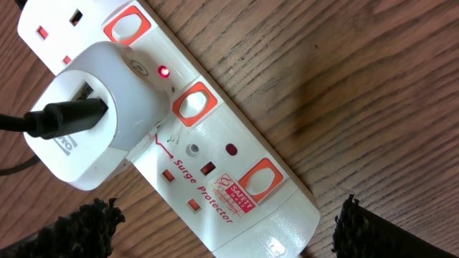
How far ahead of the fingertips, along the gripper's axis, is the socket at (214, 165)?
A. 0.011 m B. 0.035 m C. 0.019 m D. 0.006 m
B
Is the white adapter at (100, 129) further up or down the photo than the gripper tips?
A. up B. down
A
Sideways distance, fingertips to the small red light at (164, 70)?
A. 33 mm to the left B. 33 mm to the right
A
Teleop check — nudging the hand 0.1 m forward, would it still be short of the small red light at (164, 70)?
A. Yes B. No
B
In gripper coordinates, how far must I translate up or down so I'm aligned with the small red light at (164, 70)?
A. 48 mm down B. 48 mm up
B
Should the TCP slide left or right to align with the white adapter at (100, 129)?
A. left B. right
A
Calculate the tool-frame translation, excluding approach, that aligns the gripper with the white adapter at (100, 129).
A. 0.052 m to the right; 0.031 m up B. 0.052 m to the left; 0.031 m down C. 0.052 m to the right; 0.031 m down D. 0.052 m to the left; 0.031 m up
D
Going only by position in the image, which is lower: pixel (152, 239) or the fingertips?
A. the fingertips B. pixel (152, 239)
B
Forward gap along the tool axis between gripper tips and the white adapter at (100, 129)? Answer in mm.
14 mm
